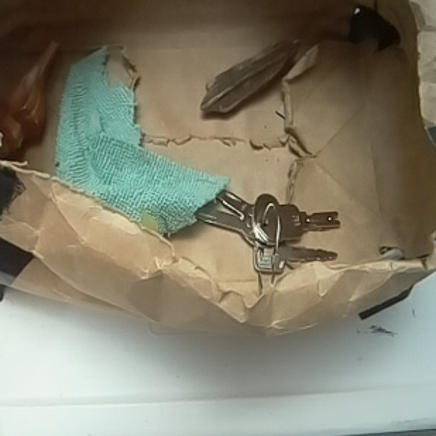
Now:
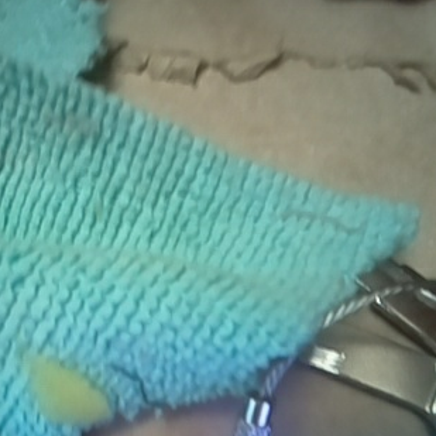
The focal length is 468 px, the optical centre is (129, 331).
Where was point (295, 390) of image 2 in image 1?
[204, 229]
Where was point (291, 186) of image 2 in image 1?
[197, 173]
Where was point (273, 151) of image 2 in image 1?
[191, 164]
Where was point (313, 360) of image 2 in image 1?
[208, 220]
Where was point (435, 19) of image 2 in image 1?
[234, 123]
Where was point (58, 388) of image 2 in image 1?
[147, 223]
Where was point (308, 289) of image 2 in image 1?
[203, 195]
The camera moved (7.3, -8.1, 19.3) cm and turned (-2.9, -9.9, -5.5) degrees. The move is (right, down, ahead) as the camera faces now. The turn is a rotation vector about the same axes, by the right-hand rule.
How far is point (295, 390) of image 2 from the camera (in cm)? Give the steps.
Same point in image 1: (204, 229)
Lens distortion: small
Corrected for the turn = (204, 229) rotated by (2.9, 9.9, 5.5) degrees = (303, 211)
Disparity in y = 211 − 390 = -179 px
Pixels from centre = 211 − 331 = -120 px
Depth = (focal length × move down − pixels from centre × move ahead) / disparity = (468 × (-8.1) − (-120) × 19.3) / (-179) = (-3790.8 − (-2316)) / (-179) = -1474.8 / (-179) = 8.2 cm
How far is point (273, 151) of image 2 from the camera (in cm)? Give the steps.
Same point in image 1: (191, 164)
Lens distortion: small
Corrected for the turn = (191, 164) rotated by (2.9, 9.9, 5.5) degrees = (296, 140)
Disparity in x = 296 − 273 = 23 px
Pixels from centre = 296 − 129 = 167 px
Depth = (focal length × move right − pixels from centre × move ahead) / disparity = (468 × 7.3 − 167 × 19.3) / 23 = (3416.4 − 3223.1) / 23 = 193.3 / 23 = 8.4 cm
